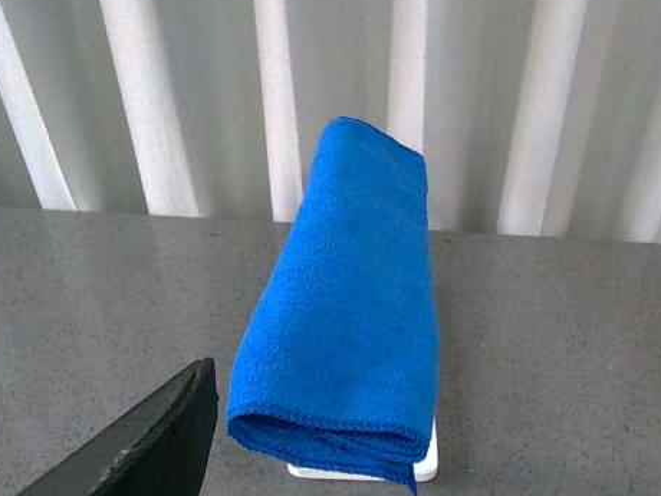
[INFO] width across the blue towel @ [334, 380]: 4.0 inches
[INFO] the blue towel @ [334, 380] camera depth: 11.4 inches
